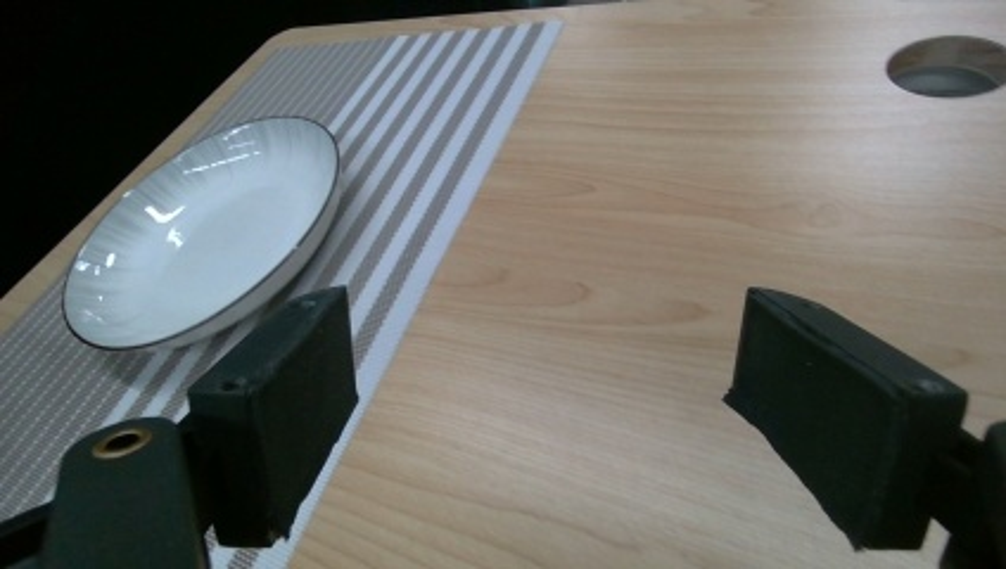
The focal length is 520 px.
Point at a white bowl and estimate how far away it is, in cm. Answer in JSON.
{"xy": [207, 235], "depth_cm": 34.3}
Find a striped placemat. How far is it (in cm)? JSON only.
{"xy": [414, 96], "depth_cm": 37.4}
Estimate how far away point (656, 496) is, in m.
0.175
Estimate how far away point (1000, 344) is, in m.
0.172
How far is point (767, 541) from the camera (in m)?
0.159
